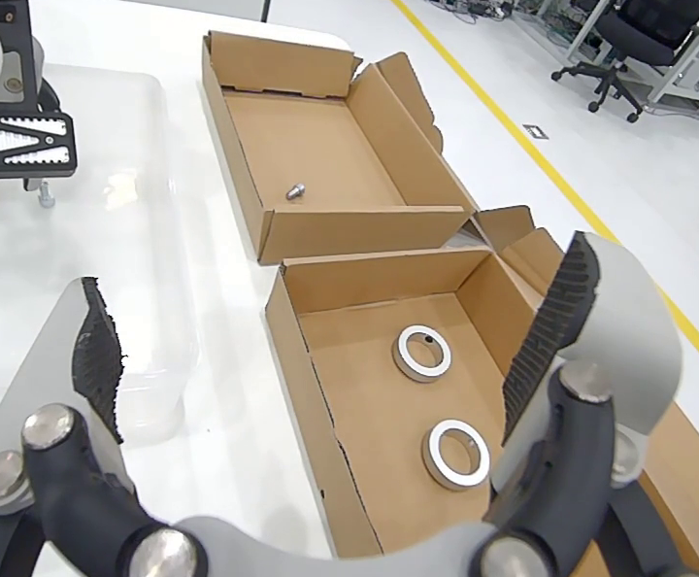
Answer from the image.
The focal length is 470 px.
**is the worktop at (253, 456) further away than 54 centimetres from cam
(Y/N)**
N

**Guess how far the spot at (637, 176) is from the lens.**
256 centimetres

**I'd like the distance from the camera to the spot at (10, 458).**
8 centimetres

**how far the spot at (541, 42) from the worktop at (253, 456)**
408 centimetres

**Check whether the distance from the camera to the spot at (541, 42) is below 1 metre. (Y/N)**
N

